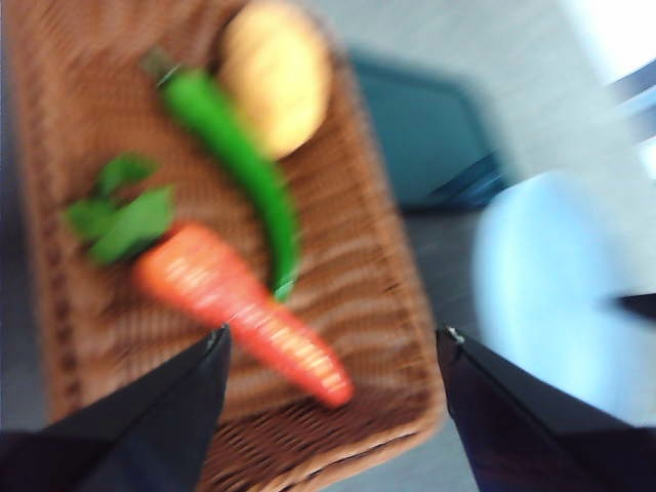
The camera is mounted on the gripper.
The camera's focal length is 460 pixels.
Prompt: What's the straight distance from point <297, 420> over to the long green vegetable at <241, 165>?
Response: 6.0 in

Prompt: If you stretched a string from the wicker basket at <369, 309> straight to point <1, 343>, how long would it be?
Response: 7.6 in

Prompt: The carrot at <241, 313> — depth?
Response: 9.8 in

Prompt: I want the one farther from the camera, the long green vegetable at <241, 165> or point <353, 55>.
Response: point <353, 55>

